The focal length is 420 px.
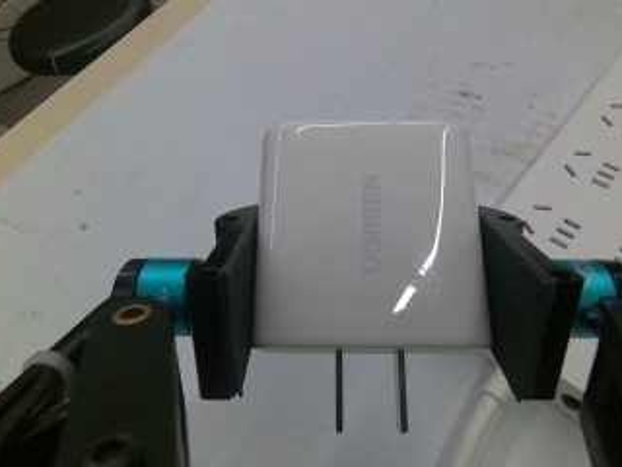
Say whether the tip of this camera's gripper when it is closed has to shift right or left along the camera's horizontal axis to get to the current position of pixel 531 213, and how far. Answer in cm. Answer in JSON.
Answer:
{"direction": "right", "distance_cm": 8.8}

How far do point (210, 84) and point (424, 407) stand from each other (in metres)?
0.276

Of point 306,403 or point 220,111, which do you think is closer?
point 306,403

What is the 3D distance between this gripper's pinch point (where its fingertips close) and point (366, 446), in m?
0.109

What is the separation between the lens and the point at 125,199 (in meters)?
0.280

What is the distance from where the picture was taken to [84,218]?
277 millimetres

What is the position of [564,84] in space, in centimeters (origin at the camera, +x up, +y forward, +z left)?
(9.9, 27.3, -17.0)

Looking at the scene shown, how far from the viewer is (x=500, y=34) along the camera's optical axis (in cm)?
31.1

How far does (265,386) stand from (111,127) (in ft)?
0.771

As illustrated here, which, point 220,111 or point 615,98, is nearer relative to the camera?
point 615,98

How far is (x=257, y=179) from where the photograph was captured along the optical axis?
27.1cm

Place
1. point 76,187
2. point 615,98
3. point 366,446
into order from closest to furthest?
point 366,446
point 615,98
point 76,187

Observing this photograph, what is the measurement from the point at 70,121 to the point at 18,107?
144.6 centimetres

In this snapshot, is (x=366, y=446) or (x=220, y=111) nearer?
(x=366, y=446)

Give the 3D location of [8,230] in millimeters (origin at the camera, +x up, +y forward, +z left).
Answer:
(2, 282, 199)

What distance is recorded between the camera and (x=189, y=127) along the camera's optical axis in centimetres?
30.9

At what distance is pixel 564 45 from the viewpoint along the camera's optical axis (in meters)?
0.294

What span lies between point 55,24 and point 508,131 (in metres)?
1.002

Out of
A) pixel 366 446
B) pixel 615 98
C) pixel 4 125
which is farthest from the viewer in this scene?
pixel 4 125

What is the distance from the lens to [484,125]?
265mm

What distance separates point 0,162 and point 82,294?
0.582ft

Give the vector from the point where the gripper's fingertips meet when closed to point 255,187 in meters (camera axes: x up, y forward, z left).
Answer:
(0.035, 0.155, 0.049)

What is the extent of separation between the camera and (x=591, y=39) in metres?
0.293

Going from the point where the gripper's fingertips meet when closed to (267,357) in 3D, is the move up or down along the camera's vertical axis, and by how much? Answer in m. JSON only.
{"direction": "down", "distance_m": 0.054}

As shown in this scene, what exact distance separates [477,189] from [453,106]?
2.81 inches

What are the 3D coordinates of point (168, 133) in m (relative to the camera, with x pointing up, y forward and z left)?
(0.073, 0.309, 0.104)

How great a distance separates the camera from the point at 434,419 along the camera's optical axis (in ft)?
0.592
